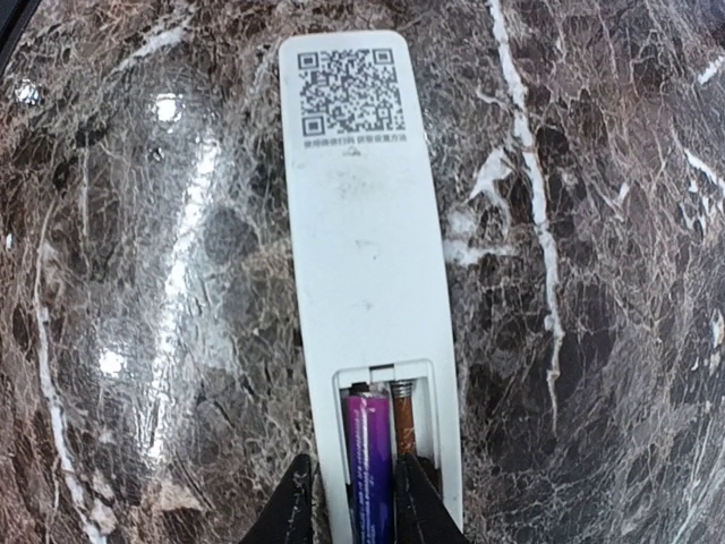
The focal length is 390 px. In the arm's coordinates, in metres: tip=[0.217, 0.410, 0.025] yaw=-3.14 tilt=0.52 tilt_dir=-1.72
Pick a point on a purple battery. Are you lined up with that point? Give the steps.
Purple battery: pixel (368, 408)
Spot straight below the gripper: (353, 470)
Offset right in the image ≈ 0.003 m
Offset up in the image ≈ 0.020 m
Image right, in the arm's axes = (cos(yaw), sin(yaw)) = (cos(-3.14), sin(-3.14)) = (-1.000, -0.002)
Image up, in the arm's axes = (-sin(yaw), cos(yaw)) = (0.002, -1.000)
Move = offset right × image right + offset up × image up = 0.003 × (-1.000, -0.002) + 0.020 × (0.002, -1.000) = (-0.003, -0.020) m
Target = tip + move = (0.217, 0.410) + (-0.003, -0.020) = (0.214, 0.390) m
Distance to move = √((-0.003)² + (-0.020)²) = 0.02022 m
Lined up (within 0.02 m)? 0.02022 ≥ 0.02, so no
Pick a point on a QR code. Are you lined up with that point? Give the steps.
QR code: pixel (351, 93)
Spot straight below the gripper: (353, 470)
Offset right in the image ≈ -0.001 m
Offset up in the image ≈ 0.097 m
Image right, in the arm's axes = (cos(yaw), sin(yaw)) = (cos(-3.14), sin(-3.14)) = (-1.000, -0.002)
Image up, in the arm's axes = (-sin(yaw), cos(yaw)) = (0.002, -1.000)
Move = offset right × image right + offset up × image up = -0.001 × (-1.000, -0.002) + 0.097 × (0.002, -1.000) = (0.001, -0.097) m
Target = tip + move = (0.217, 0.410) + (0.001, -0.097) = (0.218, 0.313) m
Distance to move = √(0.001² + (-0.097)²) = 0.097 m
Lined up (within 0.02 m)? 0.097 ≥ 0.02, so no
